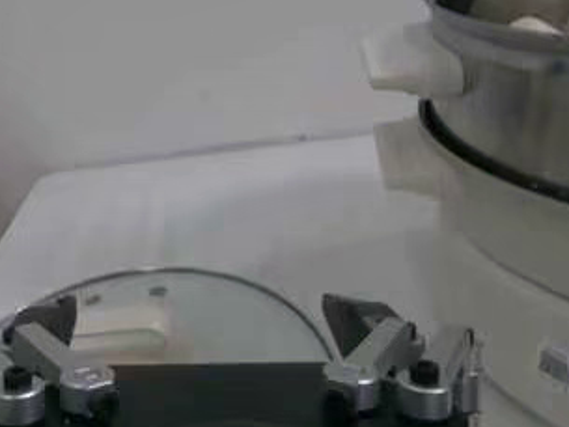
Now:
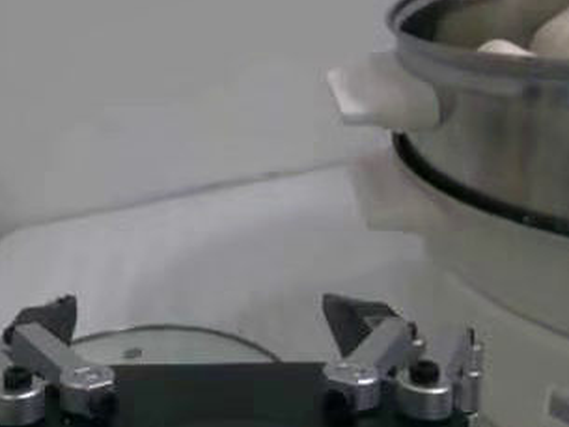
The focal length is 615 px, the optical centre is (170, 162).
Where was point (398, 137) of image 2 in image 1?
[424, 103]
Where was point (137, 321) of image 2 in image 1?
[163, 263]
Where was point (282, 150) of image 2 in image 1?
[314, 113]
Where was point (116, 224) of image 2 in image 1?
[148, 173]
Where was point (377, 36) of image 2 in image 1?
[413, 7]
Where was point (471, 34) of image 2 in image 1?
[506, 10]
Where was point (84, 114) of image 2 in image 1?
[124, 65]
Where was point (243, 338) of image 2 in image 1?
[265, 287]
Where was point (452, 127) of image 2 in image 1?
[475, 97]
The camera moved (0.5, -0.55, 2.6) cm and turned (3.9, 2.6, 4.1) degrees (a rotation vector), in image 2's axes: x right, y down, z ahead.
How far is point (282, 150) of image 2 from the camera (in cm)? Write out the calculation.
In image 1: (314, 113)
Lens distortion: small
With the camera's turn undone = (314, 113) rotated by (-3.9, -2.6, -4.1) degrees = (282, 146)
Shift in y = 146 - 150 = -4 px, too small to triangulate
Estimated depth ≈ 70.1 cm
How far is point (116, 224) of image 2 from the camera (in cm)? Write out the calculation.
In image 1: (148, 173)
Lens distortion: small
With the camera's turn undone = (148, 173) rotated by (-3.9, -2.6, -4.1) degrees = (122, 218)
Shift in x = 122 - 116 = 6 px, too small to triangulate
Estimated depth ≈ 68.4 cm
